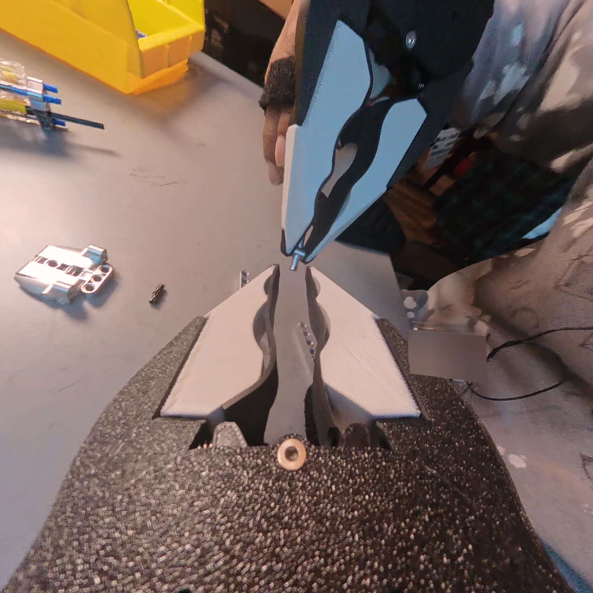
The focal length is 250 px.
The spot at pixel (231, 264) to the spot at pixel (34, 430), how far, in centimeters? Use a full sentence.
The Euclidean distance from the spot at pixel (231, 264) to the spot at pixel (34, 430) measures 15.5 cm.
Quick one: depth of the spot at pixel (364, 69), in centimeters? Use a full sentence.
The spot at pixel (364, 69) appears at a camera distance of 11.3 cm.
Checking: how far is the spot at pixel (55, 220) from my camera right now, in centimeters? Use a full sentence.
The camera is separated from the spot at pixel (55, 220) by 17.4 cm.
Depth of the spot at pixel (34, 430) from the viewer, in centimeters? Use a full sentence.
The distance from the camera to the spot at pixel (34, 430) is 11.6 cm.
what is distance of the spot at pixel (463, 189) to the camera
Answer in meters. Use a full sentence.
The camera is separated from the spot at pixel (463, 189) by 1.426 m.
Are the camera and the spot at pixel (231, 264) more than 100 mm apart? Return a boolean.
True
